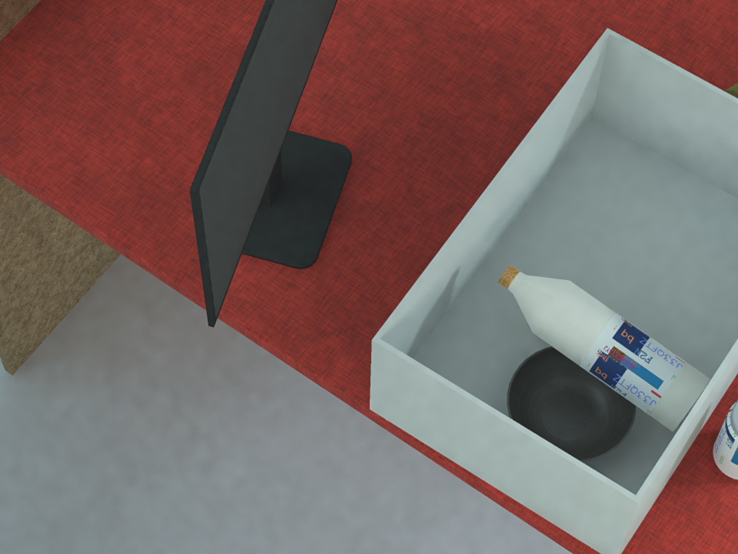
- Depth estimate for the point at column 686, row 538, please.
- That's 8 ft.
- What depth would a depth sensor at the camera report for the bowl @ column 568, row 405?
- 9 ft or so.
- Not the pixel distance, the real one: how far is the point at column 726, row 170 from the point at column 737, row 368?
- Best guess: 1 ft.
